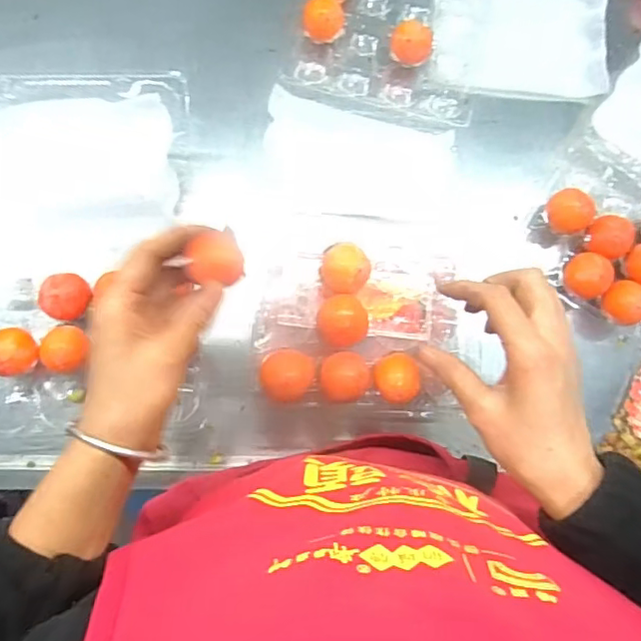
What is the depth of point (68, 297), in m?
0.504
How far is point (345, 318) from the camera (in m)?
0.466
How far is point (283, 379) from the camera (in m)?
0.452
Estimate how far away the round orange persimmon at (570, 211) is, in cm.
56.6
